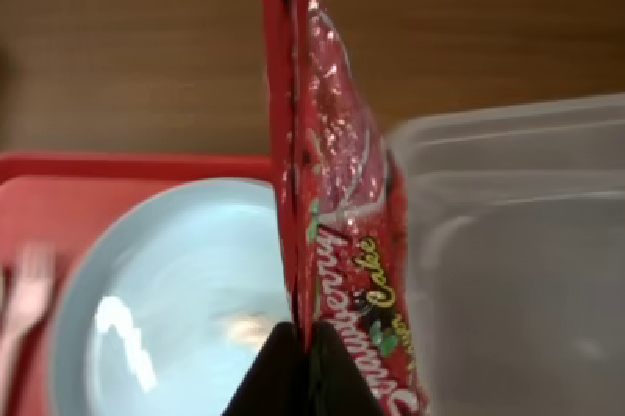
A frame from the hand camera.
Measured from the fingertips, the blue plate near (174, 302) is 8.3 in away.
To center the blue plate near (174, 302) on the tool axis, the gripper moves 2.9 in to the left and 4.8 in down.
